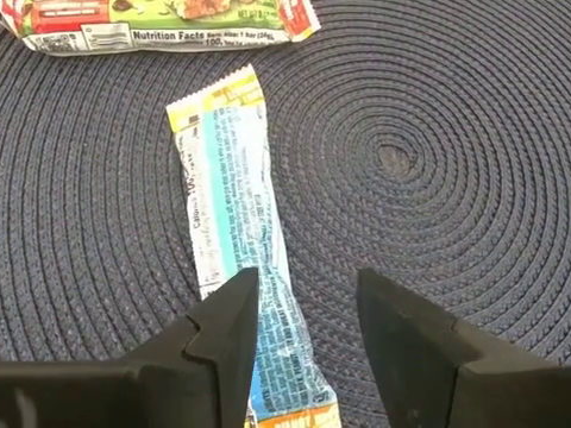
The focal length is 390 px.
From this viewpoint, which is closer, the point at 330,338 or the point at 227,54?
the point at 330,338

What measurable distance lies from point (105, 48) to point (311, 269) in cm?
12.6

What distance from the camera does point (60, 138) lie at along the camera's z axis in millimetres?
151

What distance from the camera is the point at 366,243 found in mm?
153

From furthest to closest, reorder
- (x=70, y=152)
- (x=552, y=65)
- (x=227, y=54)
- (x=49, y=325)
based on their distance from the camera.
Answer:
1. (x=552, y=65)
2. (x=227, y=54)
3. (x=70, y=152)
4. (x=49, y=325)

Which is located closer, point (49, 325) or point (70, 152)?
point (49, 325)

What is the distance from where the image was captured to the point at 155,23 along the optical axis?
0.525 ft

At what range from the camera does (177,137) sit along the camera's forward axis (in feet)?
0.486

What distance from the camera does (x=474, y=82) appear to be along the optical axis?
194 millimetres

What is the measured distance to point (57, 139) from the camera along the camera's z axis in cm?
15.0

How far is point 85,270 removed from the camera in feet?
0.438

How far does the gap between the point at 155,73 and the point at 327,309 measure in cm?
12.4

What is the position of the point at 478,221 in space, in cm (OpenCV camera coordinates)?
(8.1, 0.3, 16.4)

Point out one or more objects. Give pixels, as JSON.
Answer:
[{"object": "light blue bar", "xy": [236, 257]}]

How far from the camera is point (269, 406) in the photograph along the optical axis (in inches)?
4.82

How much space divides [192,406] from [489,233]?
15.2cm

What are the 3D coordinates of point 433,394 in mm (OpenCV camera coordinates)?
(25, 31, 67)

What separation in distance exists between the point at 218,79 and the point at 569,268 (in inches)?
6.65
